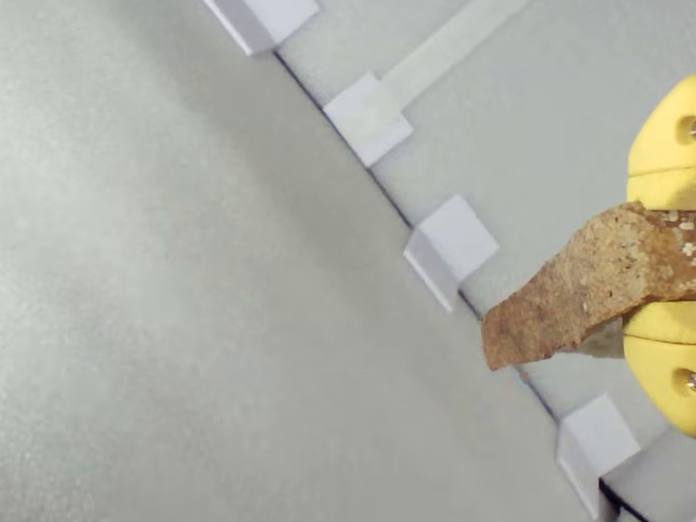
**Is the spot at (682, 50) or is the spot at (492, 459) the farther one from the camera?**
the spot at (682, 50)

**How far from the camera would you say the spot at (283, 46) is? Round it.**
approximately 57 cm

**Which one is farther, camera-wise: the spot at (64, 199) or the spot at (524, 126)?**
the spot at (524, 126)

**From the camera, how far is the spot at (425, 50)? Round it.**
approximately 59 cm

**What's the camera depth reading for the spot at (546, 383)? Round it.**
approximately 65 cm

